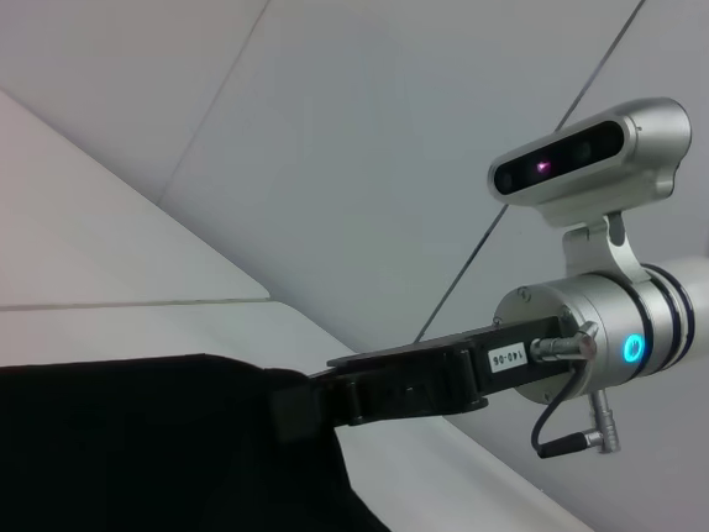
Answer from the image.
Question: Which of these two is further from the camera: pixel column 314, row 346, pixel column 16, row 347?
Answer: pixel column 314, row 346

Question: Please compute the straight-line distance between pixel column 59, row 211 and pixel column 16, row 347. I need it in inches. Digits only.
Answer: 11.7

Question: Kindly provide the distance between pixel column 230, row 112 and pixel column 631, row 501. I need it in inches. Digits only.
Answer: 25.2

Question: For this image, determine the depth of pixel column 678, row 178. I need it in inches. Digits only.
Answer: 31.4

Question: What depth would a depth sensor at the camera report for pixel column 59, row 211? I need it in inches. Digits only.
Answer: 28.5

